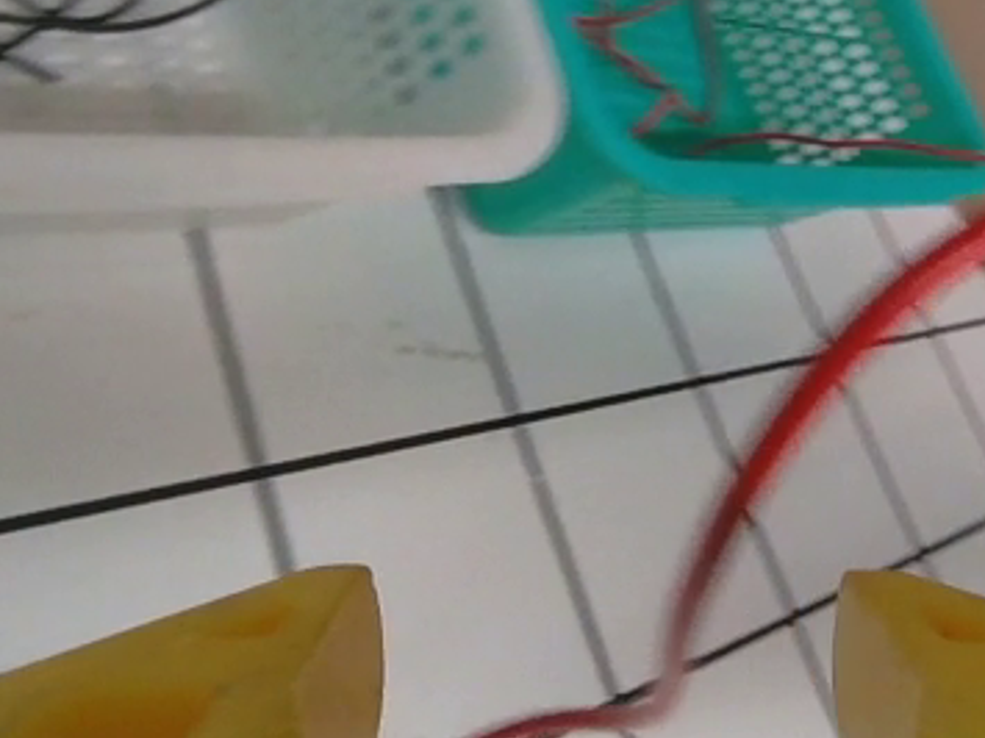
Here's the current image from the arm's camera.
The white basket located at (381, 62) lies roughly 28 centimetres from the fingertips.
